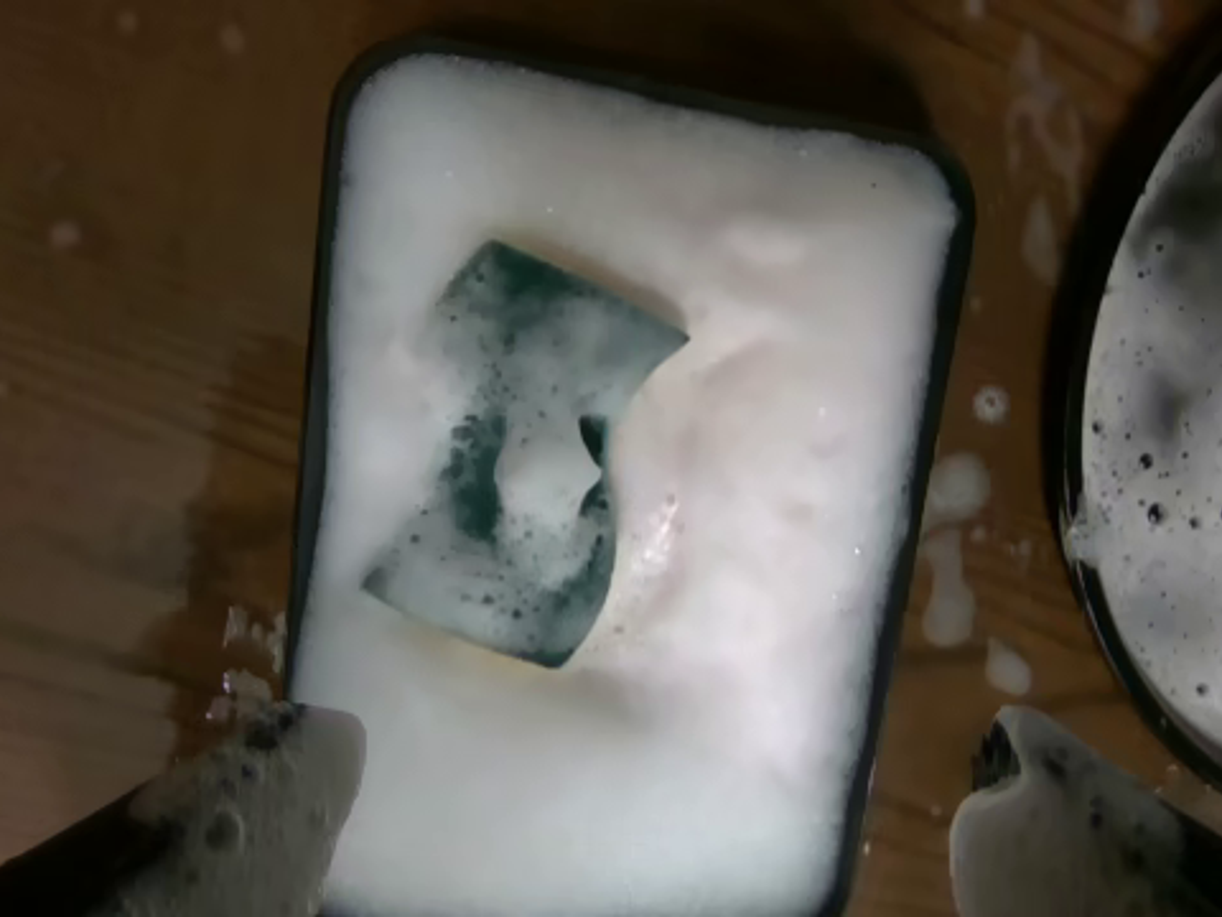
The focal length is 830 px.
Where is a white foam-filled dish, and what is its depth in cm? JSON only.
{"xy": [849, 383], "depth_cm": 25.5}
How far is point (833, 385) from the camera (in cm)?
25.5
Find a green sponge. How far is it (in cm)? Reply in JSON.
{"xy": [525, 459], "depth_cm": 24.2}
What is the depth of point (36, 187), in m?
0.25
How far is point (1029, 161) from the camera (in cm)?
29.0
